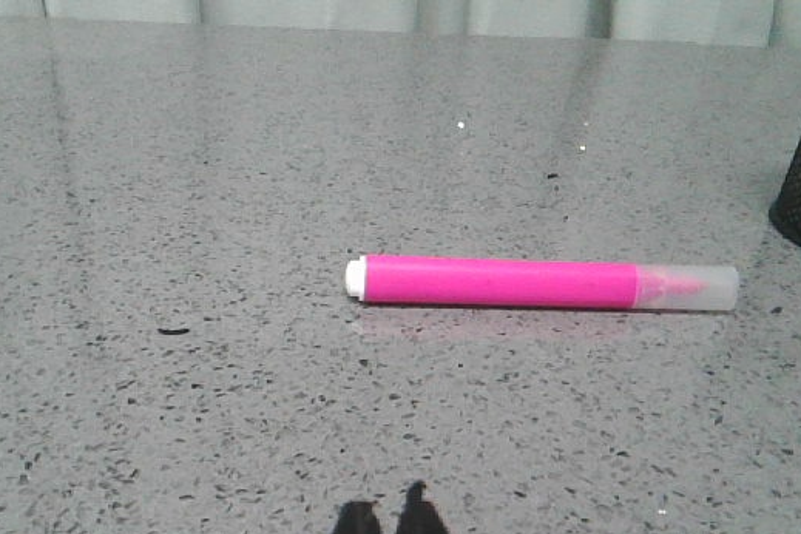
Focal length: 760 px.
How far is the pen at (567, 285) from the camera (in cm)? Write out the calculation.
Real span ≈ 13.3 cm
Endpoints: (344, 279), (738, 290)
Span in the image = √((738 - 344)² + (290 - 279)²) = 394 px
Depth = focal length × real span / span in the image = 760 × 13.3 / 394 = 25.7 cm
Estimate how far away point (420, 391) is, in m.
0.220
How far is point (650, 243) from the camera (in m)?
0.306
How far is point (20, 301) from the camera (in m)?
0.247
